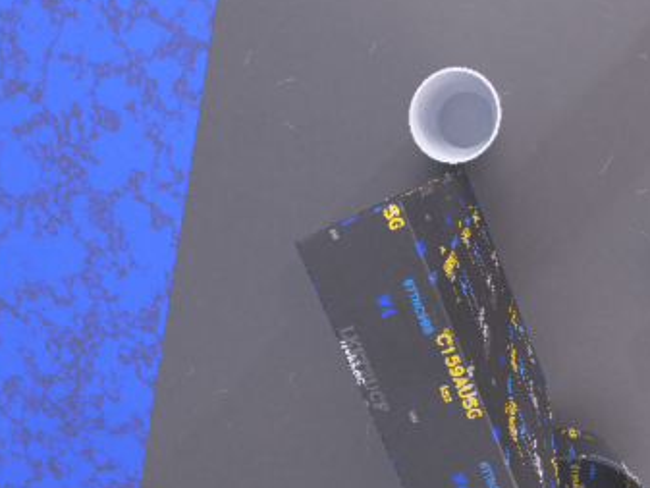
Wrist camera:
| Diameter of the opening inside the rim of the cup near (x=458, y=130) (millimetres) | 52 |
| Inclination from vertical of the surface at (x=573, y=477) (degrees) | 90 |
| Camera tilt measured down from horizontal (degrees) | 68 |
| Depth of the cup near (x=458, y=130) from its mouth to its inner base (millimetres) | 78 |
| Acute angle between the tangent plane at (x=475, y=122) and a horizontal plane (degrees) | 0 |
